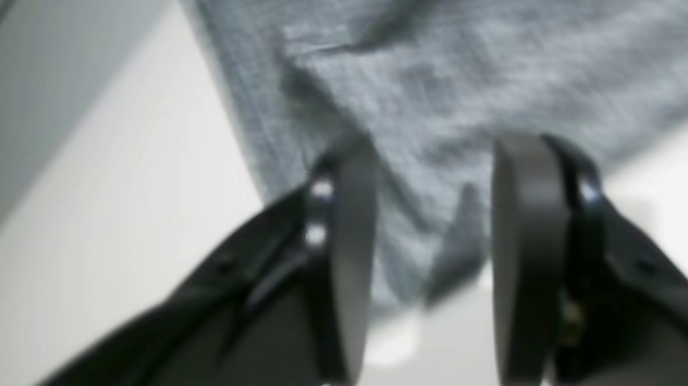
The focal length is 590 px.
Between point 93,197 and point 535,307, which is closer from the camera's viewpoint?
point 535,307

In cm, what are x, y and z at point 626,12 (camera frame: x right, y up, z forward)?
(9.9, 6.4, 19.6)

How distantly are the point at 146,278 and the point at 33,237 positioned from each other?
0.450 ft

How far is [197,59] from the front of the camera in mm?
363

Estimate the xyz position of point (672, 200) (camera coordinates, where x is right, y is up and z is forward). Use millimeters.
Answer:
(106, -2, 176)

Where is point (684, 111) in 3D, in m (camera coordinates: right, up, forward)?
(0.111, 0.027, 0.178)

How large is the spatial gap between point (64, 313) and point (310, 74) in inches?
9.23

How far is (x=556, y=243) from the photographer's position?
8.5 cm

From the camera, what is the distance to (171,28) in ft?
1.266

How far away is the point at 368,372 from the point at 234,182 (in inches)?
5.07

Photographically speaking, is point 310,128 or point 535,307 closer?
point 535,307

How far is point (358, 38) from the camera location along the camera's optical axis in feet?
0.927

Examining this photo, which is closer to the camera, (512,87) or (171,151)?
(512,87)

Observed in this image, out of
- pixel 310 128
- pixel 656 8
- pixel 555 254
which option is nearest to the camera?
pixel 555 254

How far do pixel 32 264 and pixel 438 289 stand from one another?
0.325 meters

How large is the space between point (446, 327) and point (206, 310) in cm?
16.2

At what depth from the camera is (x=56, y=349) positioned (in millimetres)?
407

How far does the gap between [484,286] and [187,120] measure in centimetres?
21.3

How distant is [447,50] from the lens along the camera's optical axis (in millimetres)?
245

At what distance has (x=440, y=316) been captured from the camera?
228mm

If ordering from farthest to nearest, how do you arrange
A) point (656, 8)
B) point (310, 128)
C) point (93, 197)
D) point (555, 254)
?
point (93, 197) > point (310, 128) > point (656, 8) > point (555, 254)

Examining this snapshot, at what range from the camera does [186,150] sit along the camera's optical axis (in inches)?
13.97

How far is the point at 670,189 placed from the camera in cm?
17.7
